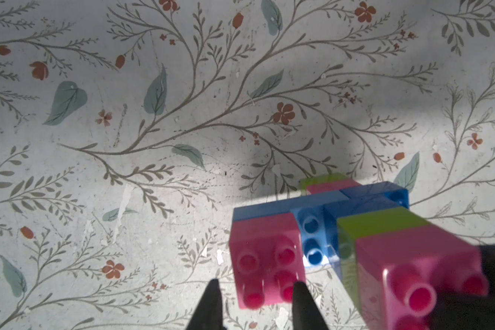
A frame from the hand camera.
Check whether the pink lego brick at (x=266, y=243) measures more than 13 mm from side to side. True or false?
Answer: True
Estimate the distance from the camera to the pink lego brick at (x=266, y=243). Use millimetres.
Answer: 109
